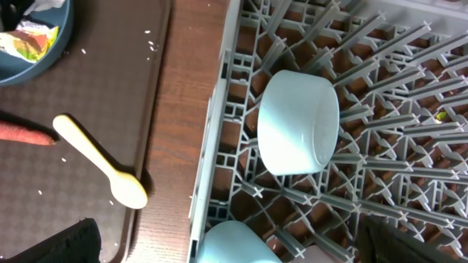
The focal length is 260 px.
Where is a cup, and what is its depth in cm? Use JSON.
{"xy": [298, 114], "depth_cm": 24.2}
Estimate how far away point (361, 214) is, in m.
0.351
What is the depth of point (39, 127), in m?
0.335
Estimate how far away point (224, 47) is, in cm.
26.2
